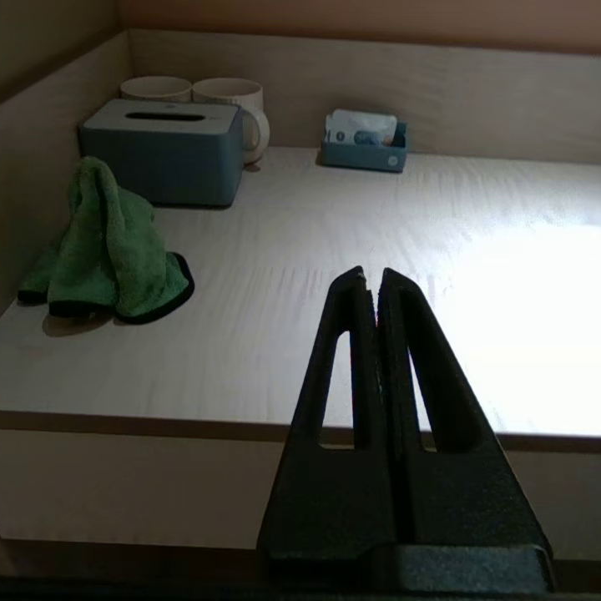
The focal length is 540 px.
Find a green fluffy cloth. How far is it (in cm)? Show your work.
Position in the image: (105, 270)
Endpoints: (65, 232), (191, 293)
Apparent size = √((191 − 65)² + (293 − 232)²) = 140 px
True size ≈ 11.5 cm
Distance from the camera = focal length × true size / apparent size = 540 × 11.5 / 140 = 44.4 cm
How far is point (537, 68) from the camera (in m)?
0.72
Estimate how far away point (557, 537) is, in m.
0.45
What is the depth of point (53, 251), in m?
0.50
